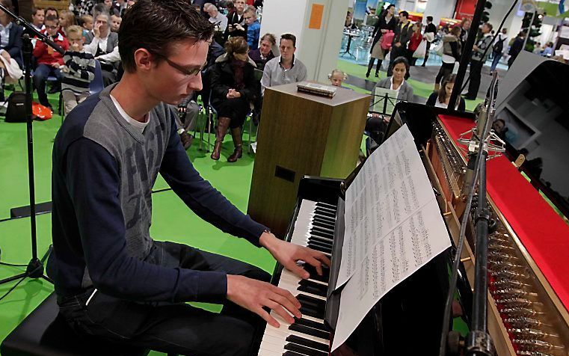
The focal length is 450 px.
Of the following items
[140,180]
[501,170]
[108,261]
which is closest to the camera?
[108,261]

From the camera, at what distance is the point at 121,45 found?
146 cm

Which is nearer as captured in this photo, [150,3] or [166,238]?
[150,3]

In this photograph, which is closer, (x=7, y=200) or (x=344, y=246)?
(x=344, y=246)

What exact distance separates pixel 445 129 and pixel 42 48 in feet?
18.4

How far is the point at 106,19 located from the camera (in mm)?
6011

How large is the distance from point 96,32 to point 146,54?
5.17 m

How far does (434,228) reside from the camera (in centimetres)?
116

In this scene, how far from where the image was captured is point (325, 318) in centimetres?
148

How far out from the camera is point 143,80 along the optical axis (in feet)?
4.80

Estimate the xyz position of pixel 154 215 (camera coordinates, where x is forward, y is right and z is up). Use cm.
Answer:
(387, -113, -33)

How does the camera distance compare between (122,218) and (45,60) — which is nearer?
(122,218)

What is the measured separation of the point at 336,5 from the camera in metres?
6.56

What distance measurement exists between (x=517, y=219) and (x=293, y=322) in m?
0.82

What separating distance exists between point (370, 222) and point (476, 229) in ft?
2.16

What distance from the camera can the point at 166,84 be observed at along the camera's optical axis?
1469 millimetres

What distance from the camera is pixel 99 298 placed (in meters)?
1.56

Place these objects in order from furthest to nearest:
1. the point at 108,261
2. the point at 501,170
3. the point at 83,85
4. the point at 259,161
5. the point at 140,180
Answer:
the point at 83,85, the point at 259,161, the point at 501,170, the point at 140,180, the point at 108,261

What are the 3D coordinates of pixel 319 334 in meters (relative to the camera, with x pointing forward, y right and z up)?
(1.49, 0.11, -0.51)

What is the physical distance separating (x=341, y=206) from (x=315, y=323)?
2.14 feet

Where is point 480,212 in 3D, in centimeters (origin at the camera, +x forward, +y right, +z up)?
(91, 39, -7)

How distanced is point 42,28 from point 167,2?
6.29 meters

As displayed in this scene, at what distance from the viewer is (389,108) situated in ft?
20.7
